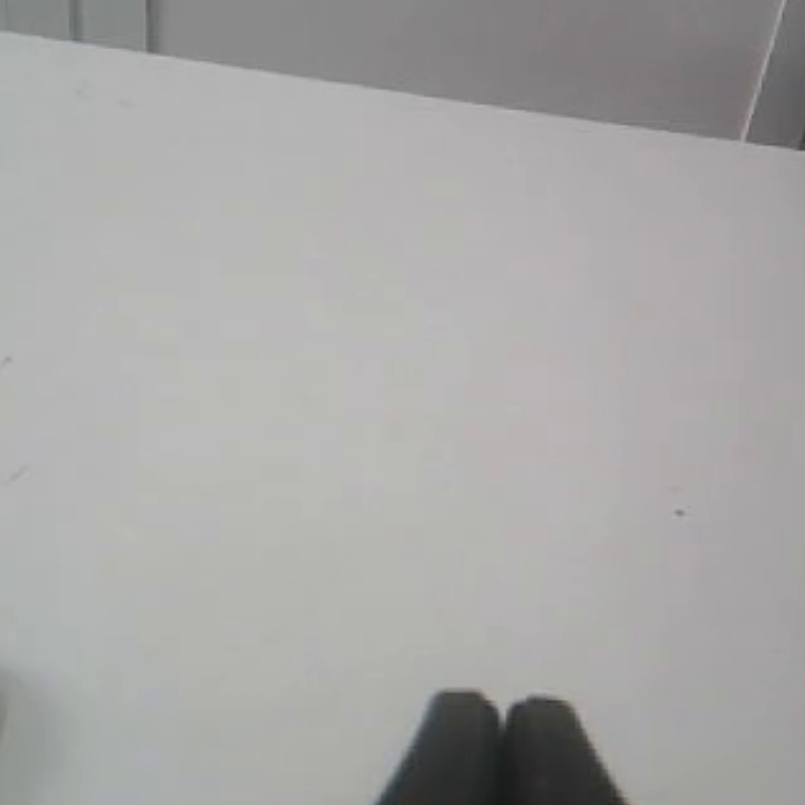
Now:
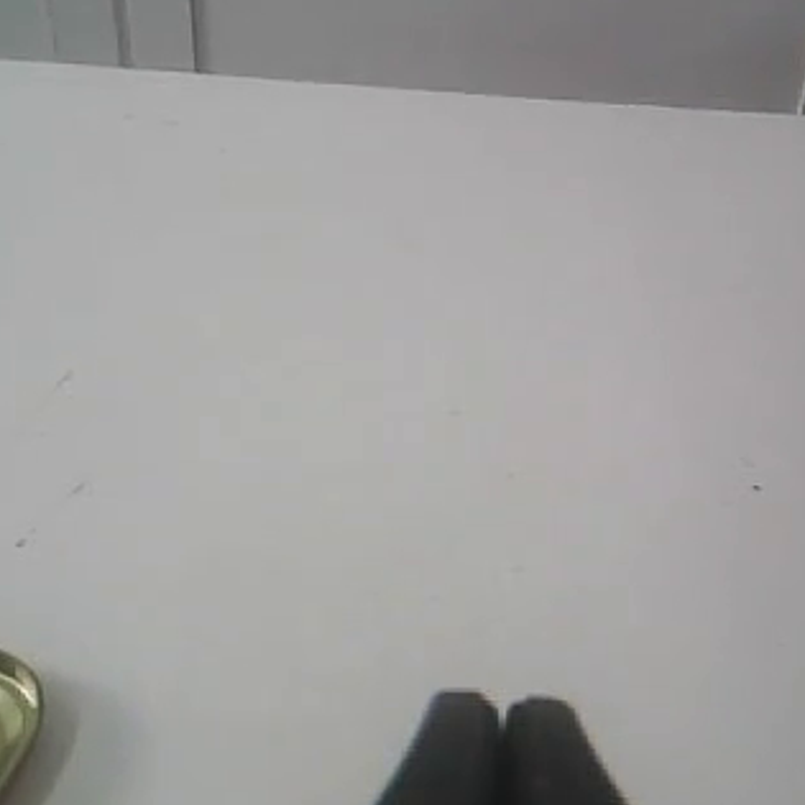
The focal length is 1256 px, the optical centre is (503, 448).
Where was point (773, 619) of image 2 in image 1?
[687, 642]
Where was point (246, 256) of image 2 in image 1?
[194, 247]
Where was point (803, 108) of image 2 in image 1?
[748, 130]
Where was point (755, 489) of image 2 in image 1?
[678, 513]
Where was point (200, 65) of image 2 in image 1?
[154, 42]
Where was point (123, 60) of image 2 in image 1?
[75, 29]
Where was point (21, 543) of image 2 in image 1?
out of view
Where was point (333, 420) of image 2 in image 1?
[273, 419]
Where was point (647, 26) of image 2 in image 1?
[602, 39]
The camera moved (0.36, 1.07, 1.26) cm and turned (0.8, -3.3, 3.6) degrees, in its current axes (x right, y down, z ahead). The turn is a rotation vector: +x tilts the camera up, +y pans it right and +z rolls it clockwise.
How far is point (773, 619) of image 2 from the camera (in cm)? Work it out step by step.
In image 1: (687, 642)
Lens distortion: small
Corrected for the turn = (687, 642) rotated by (-0.8, 3.3, -3.6) degrees = (775, 648)
Disparity in y = 648 − 619 = 29 px
Pixels from centre = 648 − 448 = 200 px
Depth = (focal length × move down − pixels from centre × move ahead) / disparity = (1256 × 1.07 − 200 × 1.26) / 29 = (1343.92 − 252) / 29 = 1091.92 / 29 = 37.7 cm
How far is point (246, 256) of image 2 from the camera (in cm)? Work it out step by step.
In image 1: (194, 247)
Lens distortion: small
Corrected for the turn = (194, 247) rotated by (-0.8, 3.3, -3.6) degrees = (259, 285)
Disparity in y = 285 − 256 = 29 px
Pixels from centre = 285 − 448 = -163 px
Depth = (focal length × move down − pixels from centre × move ahead) / disparity = (1256 × 1.07 − (-163) × 1.26) / 29 = (1343.92 − (-205.38)) / 29 = 1549.3 / 29 = 53.4 cm
